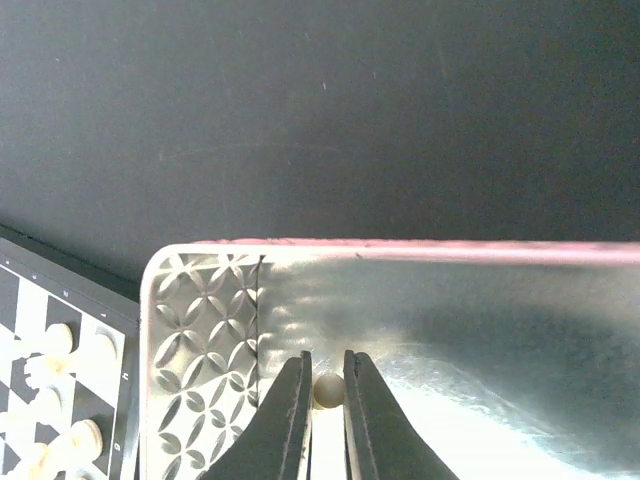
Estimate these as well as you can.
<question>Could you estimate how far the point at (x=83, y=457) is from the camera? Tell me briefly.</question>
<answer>The point at (x=83, y=457) lies at roughly 16.3 centimetres from the camera.</answer>
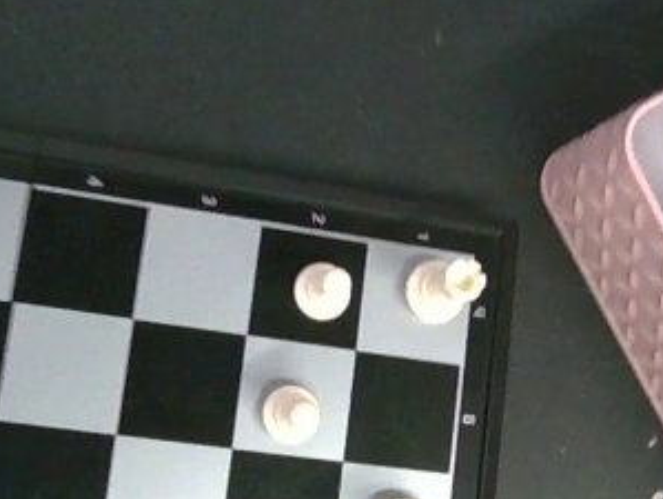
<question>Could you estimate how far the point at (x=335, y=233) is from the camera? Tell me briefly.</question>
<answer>The point at (x=335, y=233) lies at roughly 25.2 centimetres from the camera.</answer>
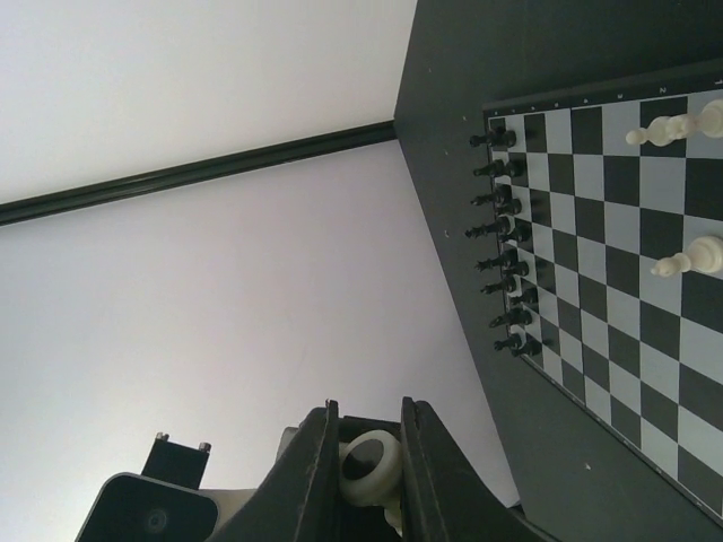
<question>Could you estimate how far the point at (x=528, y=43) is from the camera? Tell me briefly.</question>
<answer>The point at (x=528, y=43) lies at roughly 36.9 centimetres from the camera.</answer>
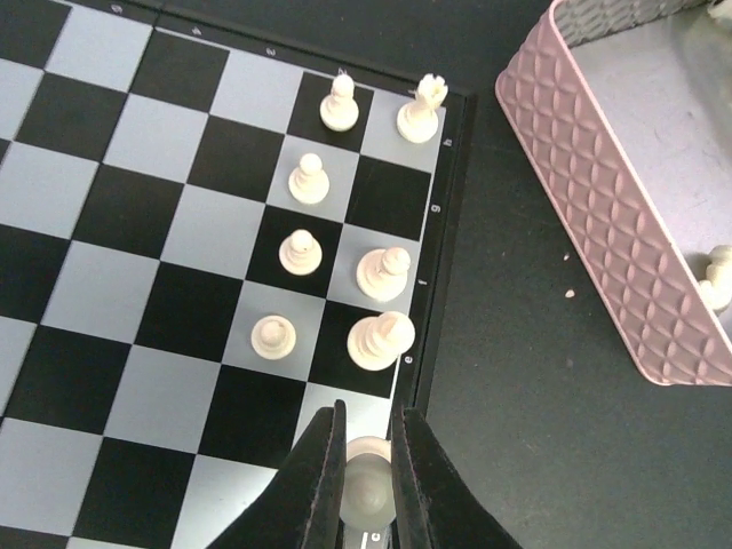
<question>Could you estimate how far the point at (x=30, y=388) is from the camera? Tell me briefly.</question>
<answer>The point at (x=30, y=388) lies at roughly 15.0 centimetres from the camera.</answer>
